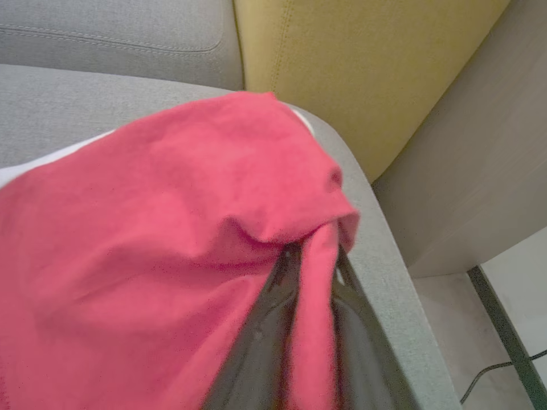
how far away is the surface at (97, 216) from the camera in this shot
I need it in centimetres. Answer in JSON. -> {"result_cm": 14.5}
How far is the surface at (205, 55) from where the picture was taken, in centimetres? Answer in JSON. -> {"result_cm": 42.9}
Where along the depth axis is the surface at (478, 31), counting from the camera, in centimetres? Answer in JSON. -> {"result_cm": 34.8}
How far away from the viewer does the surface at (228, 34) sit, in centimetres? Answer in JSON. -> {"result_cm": 47.5}
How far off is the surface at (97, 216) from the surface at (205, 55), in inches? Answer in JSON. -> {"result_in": 14.1}
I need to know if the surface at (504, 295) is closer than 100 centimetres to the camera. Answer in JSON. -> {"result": true}
